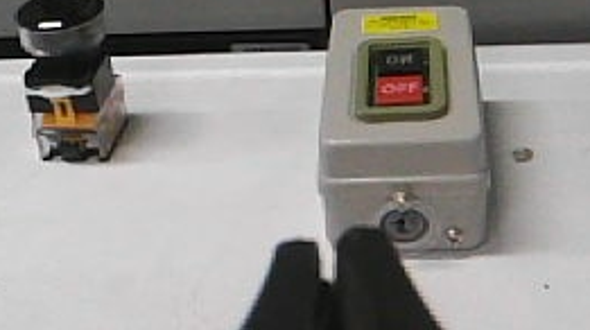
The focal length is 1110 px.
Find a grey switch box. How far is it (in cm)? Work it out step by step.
Pixel: (401, 143)
Edge pixels: (322, 129), (482, 129)
Size in pixels = 482 - 322 = 160 px
Actual size ≈ 5.5 cm
Distance from the camera = focal length × actual size / size in pixels = 1110 × 5.5 / 160 = 38.2 cm
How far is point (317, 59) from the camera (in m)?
0.53
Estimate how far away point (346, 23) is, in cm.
45.0
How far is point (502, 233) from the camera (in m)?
0.40
